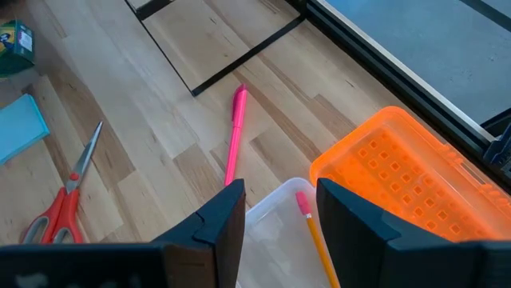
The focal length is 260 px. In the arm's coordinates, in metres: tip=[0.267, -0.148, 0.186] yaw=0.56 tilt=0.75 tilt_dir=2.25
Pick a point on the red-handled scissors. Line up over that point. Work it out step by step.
Red-handled scissors: pixel (56, 221)
Going straight down, the gripper lands at: (290, 228)
Gap right in the picture ~ -0.283 m
Gap up in the picture ~ 0.008 m
Picture right, in the arm's axes = (cos(yaw), sin(yaw)) = (cos(0.56), sin(0.56)) = (0.847, 0.531)
Picture up, in the arm's axes = (-sin(yaw), cos(yaw)) = (-0.531, 0.847)
Move = gap right * picture right + gap up * picture up = -0.283 * (0.847, 0.531) + 0.008 * (-0.531, 0.847) = (-0.244, -0.143) m
New position = tip + move = (0.267, -0.148) + (-0.244, -0.143) = (0.023, -0.291) m
Distance to move = sqrt((-0.244)**2 + (-0.143)**2) = 0.283 m
Lined up already (within 0.02 m)? 0.283 >= 0.02, so no
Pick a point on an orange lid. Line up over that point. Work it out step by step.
Orange lid: pixel (391, 162)
Going straight down, the gripper lands at: (290, 228)
Gap right in the picture ~ 0.121 m
Gap up in the picture ~ 0.072 m
Picture right, in the arm's axes = (cos(yaw), sin(yaw)) = (cos(0.56), sin(0.56)) = (0.847, 0.531)
Picture up, in the arm's axes = (-sin(yaw), cos(yaw)) = (-0.531, 0.847)
Move = gap right * picture right + gap up * picture up = 0.121 * (0.847, 0.531) + 0.072 * (-0.531, 0.847) = (0.064, 0.125) m
New position = tip + move = (0.267, -0.148) + (0.064, 0.125) = (0.331, -0.023) m
Distance to move = sqrt(0.064**2 + 0.125**2) = 0.140 m
Lined up already (within 0.02 m)? 0.140 >= 0.02, so no
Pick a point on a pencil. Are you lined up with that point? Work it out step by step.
Pencil: pixel (302, 201)
Going straight down, the gripper lands at: (290, 228)
Gap right in the picture ~ 0.014 m
Gap up in the picture ~ 0.028 m
Picture right, in the arm's axes = (cos(yaw), sin(yaw)) = (cos(0.56), sin(0.56)) = (0.847, 0.531)
Picture up, in the arm's axes = (-sin(yaw), cos(yaw)) = (-0.531, 0.847)
Move = gap right * picture right + gap up * picture up = 0.014 * (0.847, 0.531) + 0.028 * (-0.531, 0.847) = (-0.003, 0.031) m
New position = tip + move = (0.267, -0.148) + (-0.003, 0.031) = (0.264, -0.117) m
Distance to move = sqrt((-0.003)**2 + 0.031**2) = 0.031 m
Lined up (within 0.02 m)? 0.031 >= 0.02, so no
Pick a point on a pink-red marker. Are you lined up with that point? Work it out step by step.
Pink-red marker: pixel (240, 94)
Going straight down, the gripper lands at: (290, 228)
Gap right in the picture ~ -0.060 m
Gap up in the picture ~ 0.168 m
Picture right, in the arm's axes = (cos(yaw), sin(yaw)) = (cos(0.56), sin(0.56)) = (0.847, 0.531)
Picture up, in the arm's axes = (-sin(yaw), cos(yaw)) = (-0.531, 0.847)
Move = gap right * picture right + gap up * picture up = -0.060 * (0.847, 0.531) + 0.168 * (-0.531, 0.847) = (-0.140, 0.110) m
New position = tip + move = (0.267, -0.148) + (-0.140, 0.110) = (0.127, -0.038) m
Distance to move = sqrt((-0.140)**2 + 0.110**2) = 0.178 m
Lined up (within 0.02 m)? 0.178 >= 0.02, so no
